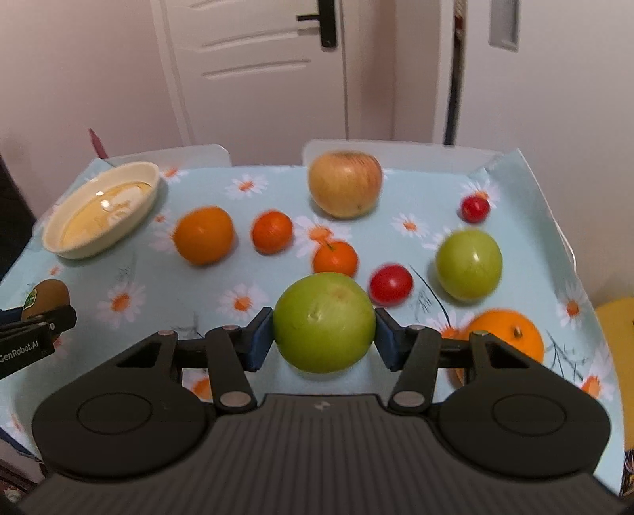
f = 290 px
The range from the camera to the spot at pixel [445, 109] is 14.3 in.
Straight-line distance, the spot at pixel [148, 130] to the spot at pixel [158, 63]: 13.2 in.
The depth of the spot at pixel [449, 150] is 13.1 in.
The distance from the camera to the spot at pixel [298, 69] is 41.5 in.
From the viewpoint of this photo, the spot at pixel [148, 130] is 42.5 in away.
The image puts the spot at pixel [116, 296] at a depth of 9.4 in.
